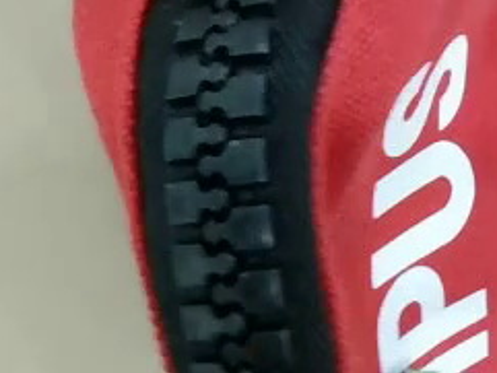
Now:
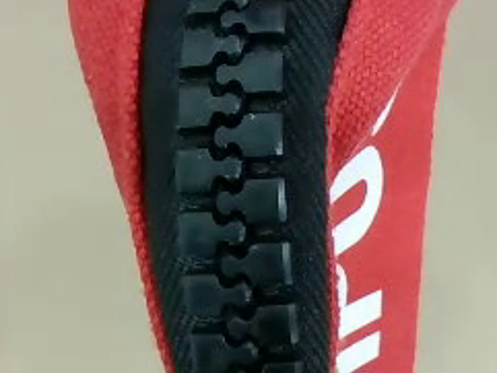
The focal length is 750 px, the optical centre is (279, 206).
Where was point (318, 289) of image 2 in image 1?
on the gripper
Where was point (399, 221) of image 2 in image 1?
moved
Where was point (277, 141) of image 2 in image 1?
moved
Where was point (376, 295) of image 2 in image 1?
moved
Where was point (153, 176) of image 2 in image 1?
on the gripper
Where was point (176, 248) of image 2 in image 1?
on the gripper
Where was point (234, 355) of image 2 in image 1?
on the gripper
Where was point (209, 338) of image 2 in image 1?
on the gripper
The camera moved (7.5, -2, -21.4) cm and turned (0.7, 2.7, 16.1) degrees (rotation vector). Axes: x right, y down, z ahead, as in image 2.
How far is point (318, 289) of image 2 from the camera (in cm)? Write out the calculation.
Same point in image 1: it moves with the camera, so can't triangulate
Estimated depth ≈ 8.3 cm
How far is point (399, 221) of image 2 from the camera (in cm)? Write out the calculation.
Same point in image 1: it moved, so can't triangulate
Estimated depth ≈ 13.6 cm
